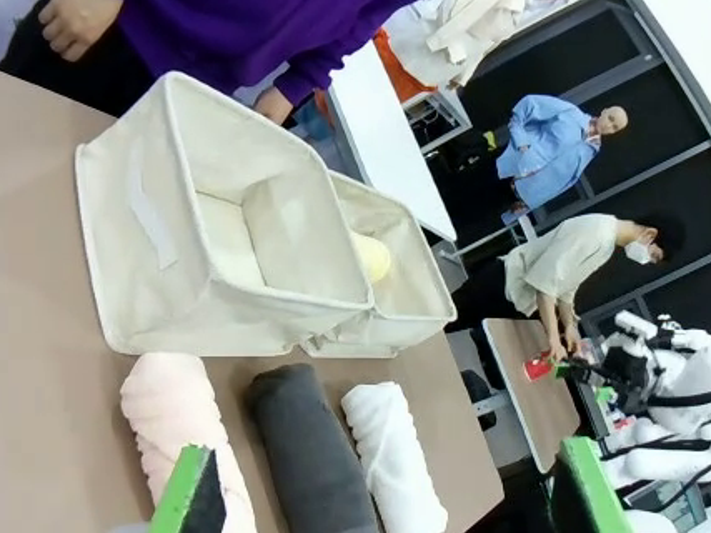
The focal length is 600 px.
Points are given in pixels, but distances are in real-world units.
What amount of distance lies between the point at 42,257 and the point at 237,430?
10.06 inches

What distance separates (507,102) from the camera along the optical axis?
4.572 metres

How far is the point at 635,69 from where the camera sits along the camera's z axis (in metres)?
4.088

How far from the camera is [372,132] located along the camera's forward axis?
1480 mm

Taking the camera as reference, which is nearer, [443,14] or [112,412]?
[112,412]

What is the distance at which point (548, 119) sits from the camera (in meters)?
2.772

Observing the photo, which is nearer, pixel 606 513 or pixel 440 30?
pixel 606 513

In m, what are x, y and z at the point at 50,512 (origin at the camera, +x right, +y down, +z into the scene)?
(-0.217, 0.171, 0.364)

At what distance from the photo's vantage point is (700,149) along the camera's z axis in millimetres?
3813

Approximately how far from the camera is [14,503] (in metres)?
0.341

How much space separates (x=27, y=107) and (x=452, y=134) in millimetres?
3016

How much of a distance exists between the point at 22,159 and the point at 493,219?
9.086ft

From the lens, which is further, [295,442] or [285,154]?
[285,154]

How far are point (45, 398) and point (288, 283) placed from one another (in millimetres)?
364

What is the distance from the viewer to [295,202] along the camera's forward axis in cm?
73.6

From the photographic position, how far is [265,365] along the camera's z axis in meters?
0.672

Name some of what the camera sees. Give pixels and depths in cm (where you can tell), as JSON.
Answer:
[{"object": "white towel", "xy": [395, 457], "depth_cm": 70.8}, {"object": "pink towel", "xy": [175, 400], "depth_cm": 44.2}, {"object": "yellow towel", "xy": [370, 257]}, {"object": "grey towel", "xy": [313, 463], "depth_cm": 56.0}]

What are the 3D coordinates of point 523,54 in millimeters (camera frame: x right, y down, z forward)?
(1334, -1715, 4515)
